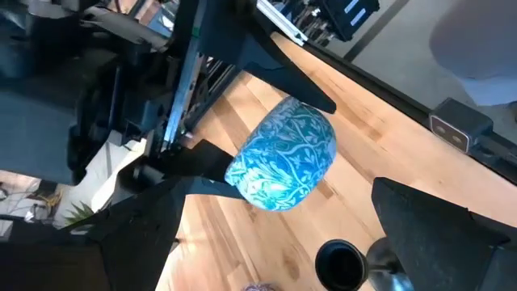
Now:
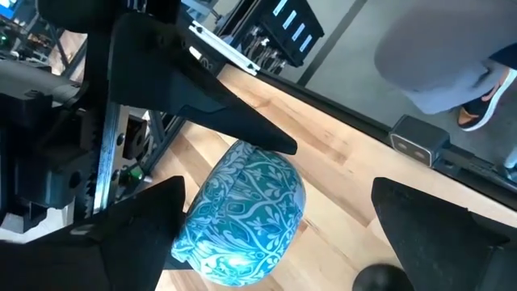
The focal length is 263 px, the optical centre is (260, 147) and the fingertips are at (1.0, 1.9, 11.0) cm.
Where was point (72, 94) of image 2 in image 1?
[162, 43]
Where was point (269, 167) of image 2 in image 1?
[311, 119]
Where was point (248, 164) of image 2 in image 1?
[295, 115]
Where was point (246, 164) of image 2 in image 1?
[294, 114]
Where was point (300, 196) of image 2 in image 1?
[332, 147]
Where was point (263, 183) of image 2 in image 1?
[306, 130]
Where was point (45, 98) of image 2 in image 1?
[147, 45]
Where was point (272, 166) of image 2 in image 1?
[314, 119]
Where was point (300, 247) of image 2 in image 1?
[323, 212]
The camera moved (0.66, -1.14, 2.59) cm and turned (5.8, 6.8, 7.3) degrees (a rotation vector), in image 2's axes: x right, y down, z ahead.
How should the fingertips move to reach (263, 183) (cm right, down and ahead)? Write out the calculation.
In image 1: (306, 130)
Lens distortion: small
Without the rotation = (306, 130) rotated by (-5.8, -6.8, -7.3) degrees = (274, 153)
Shift in y = 153 - 183 = -30 px
Pixels from centre = 153 - 147 = 6 px
Depth = (focal length × move down - pixels from centre × move ahead) / shift = (263 × (-1.14) - 6 × 2.59) / (-30) = (-299.82 - 15.54) / (-30) = -315.36 / (-30) = 10.5 cm
Right of the camera = (x - centre x) × depth / focal length = (263 - 260) × 10.5 / 263 = 0.1 cm
Down from the camera = (y - centre y) × depth / focal length = (183 - 147) × 10.5 / 263 = 1.4 cm
From the fingertips = (right, down, depth) - fingertips = (0.1, 1.4, 10.5) - (1.0, 1.9, 11.0) = (-0.9, -0.5, -0.5) cm
Between the fingers? yes
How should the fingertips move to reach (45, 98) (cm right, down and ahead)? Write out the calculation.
In image 1: (147, 45)
Lens distortion: small
Without the rotation = (147, 45) rotated by (-5.8, -6.8, -7.3) degrees = (101, 87)
Shift in x = 101 - 45 = 56 px
Pixels from centre = 101 - 260 = -159 px
Depth = (focal length × move right - pixels from centre × move ahead) / shift = (263 × 0.66 - (-159) × 2.59) / 56 = (173.58 - (-411.81)) / 56 = 585.39 / 56 = 10.5 cm
Right of the camera = (x - centre x) × depth / focal length = (45 - 260) × 10.5 / 263 = -8.6 cm
Down from the camera = (y - centre y) × depth / focal length = (98 - 147) × 10.5 / 263 = -2.0 cm
From the fingertips = (right, down, depth) - fingertips = (-8.6, -2.0, 10.5) - (1.0, 1.9, 11.0) = (-9.6, -3.9, -0.5) cm
Between the fingers? no
